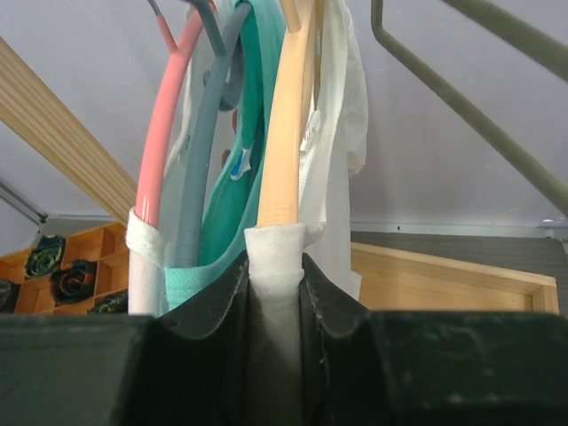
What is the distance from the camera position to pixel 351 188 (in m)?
0.620

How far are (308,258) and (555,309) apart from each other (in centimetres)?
52.9

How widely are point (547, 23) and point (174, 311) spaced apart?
45.7 cm

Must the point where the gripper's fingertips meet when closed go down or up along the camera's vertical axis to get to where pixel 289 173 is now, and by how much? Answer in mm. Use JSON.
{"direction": "up", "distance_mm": 33}

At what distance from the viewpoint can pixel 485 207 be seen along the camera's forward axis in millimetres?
601

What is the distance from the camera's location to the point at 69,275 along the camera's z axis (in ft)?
2.228

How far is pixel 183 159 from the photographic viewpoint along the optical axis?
0.176 m

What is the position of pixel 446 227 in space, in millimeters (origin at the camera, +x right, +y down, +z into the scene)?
(313, 20, 648)

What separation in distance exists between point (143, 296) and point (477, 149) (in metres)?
0.510

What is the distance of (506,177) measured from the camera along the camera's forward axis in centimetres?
53.7

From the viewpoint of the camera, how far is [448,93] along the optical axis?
43.5 centimetres

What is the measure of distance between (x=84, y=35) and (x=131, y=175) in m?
0.292

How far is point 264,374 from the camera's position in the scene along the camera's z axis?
10.5cm

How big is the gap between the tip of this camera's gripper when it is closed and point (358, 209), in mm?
540

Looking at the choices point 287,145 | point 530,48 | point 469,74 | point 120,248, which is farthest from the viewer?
point 120,248

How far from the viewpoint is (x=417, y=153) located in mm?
525

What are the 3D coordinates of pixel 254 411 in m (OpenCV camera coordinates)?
(-0.007, 0.058, 0.103)

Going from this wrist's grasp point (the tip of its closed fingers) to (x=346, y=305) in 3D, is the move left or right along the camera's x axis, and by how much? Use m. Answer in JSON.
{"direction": "right", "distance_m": 0.019}

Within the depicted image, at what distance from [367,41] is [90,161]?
334 millimetres

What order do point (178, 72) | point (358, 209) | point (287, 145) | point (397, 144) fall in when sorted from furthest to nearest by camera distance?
point (358, 209) → point (397, 144) → point (178, 72) → point (287, 145)

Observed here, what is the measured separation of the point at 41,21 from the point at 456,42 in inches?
20.22

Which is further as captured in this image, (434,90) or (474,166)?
(474,166)

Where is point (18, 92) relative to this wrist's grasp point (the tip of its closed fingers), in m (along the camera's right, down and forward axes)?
(-0.214, -0.121, 0.135)

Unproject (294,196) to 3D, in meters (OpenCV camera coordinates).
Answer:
(0.005, -0.007, 0.120)

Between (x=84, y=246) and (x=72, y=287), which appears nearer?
(x=72, y=287)

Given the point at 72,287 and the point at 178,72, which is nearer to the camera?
the point at 178,72

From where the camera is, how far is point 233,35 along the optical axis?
19.8cm
